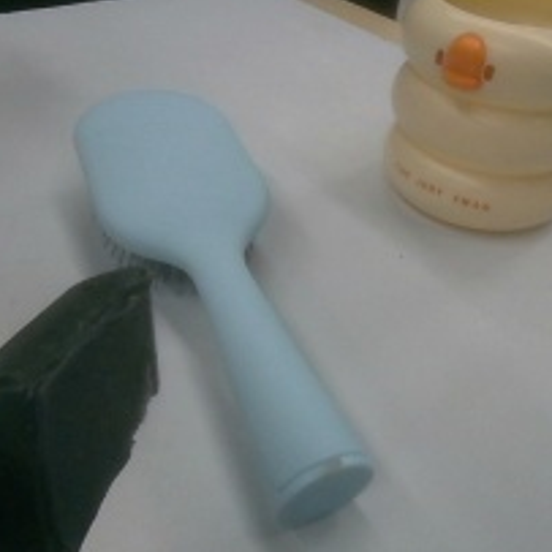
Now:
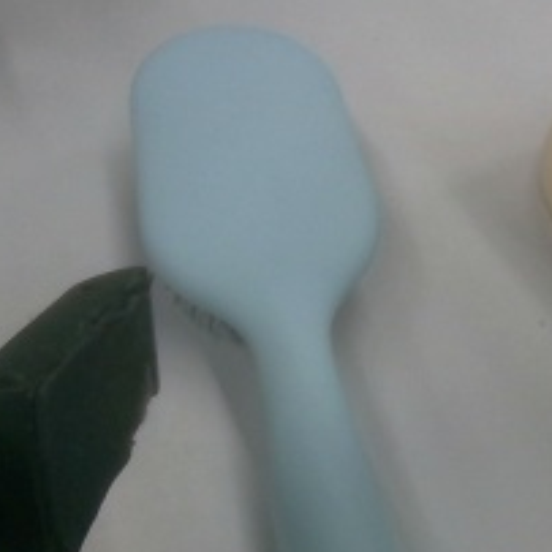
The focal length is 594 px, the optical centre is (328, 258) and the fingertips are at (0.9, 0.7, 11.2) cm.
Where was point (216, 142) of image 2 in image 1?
[145, 154]
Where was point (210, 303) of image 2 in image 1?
[157, 249]
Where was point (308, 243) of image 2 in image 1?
[221, 205]
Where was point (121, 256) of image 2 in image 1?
[85, 266]
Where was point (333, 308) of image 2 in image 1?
[245, 242]
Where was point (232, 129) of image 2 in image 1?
[156, 145]
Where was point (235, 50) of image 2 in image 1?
[149, 101]
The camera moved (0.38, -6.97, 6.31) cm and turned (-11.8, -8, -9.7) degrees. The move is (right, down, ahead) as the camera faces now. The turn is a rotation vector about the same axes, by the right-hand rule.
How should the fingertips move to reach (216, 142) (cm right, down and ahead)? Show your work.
In image 1: (145, 154)
Lens distortion: small
Corrected for the turn = (145, 154) rotated by (11.8, 8, 9.7) degrees = (255, 3)
Disparity in y = 3 - 142 = -139 px
Pixels from centre = 3 - 258 = -255 px
Depth = (focal length × move down - pixels from centre × move ahead) / disparity = (594 × (-6.97) - (-255) × 6.31) / (-139) = (-4140.18 - (-1609.05)) / (-139) = -2531.13 / (-139) = 18.2 cm
Right of the camera = (x - centre x) × depth / focal length = (216 - 328) × 18.2 / 594 = -3.4 cm
Down from the camera = (y - centre y) × depth / focal length = (142 - 258) × 18.2 / 594 = -3.6 cm
From the fingertips = (right, down, depth) - fingertips = (-3.4, -3.6, 18.2) - (0.9, 0.7, 11.2) = (-4.3, -4.3, 7.0) cm
Between the fingers? no
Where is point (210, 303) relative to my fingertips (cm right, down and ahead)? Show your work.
In image 1: (157, 249)
Lens distortion: small
Corrected for the turn = (157, 249) rotated by (11.8, 8, 9.7) degrees = (254, 105)
Disparity in y = 105 - 303 = -198 px
Pixels from centre = 105 - 258 = -153 px
Depth = (focal length × move down - pixels from centre × move ahead) / disparity = (594 × (-6.97) - (-153) × 6.31) / (-198) = (-4140.18 - (-965.43)) / (-198) = -3174.75 / (-198) = 16.0 cm
Right of the camera = (x - centre x) × depth / focal length = (210 - 328) × 16.0 / 594 = -3.2 cm
Down from the camera = (y - centre y) × depth / focal length = (303 - 258) × 16.0 / 594 = 1.2 cm
From the fingertips = (right, down, depth) - fingertips = (-3.2, 1.2, 16.0) - (0.9, 0.7, 11.2) = (-4.1, 0.5, 4.8) cm
Between the fingers? no
